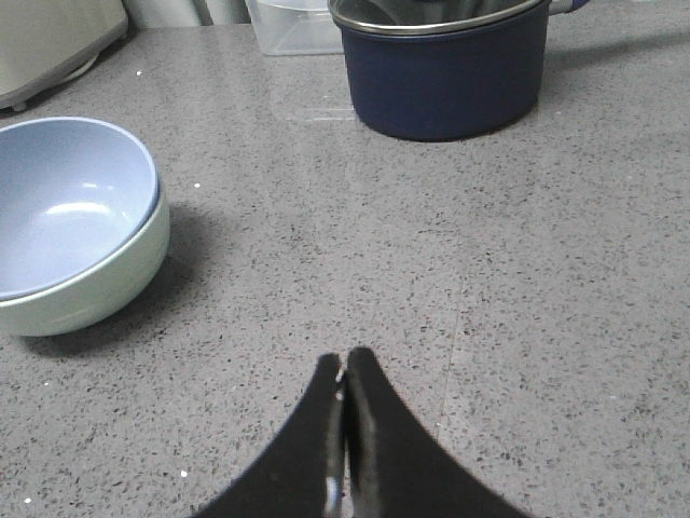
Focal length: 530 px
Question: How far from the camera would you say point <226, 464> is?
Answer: 23.7cm.

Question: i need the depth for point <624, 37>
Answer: 48.3cm.

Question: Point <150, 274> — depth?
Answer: 30.6cm.

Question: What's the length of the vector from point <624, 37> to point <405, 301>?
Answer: 36.5cm.

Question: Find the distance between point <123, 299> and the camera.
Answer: 29.3cm.

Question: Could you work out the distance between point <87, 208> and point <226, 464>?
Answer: 20.3cm.

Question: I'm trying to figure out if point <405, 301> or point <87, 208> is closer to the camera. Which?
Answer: Point <405, 301>.

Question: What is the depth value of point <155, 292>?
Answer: 32.6cm.

